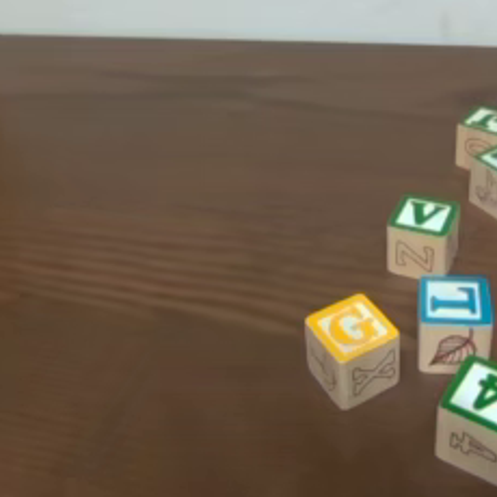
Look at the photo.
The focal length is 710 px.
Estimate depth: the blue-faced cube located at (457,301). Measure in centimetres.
The depth is 30.1 centimetres.
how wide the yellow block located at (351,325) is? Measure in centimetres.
Close to 2.8 centimetres.
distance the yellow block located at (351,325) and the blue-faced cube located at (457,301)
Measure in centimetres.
About 4.7 centimetres apart.
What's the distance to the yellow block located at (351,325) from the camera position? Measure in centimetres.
The camera is 29.4 centimetres from the yellow block located at (351,325).
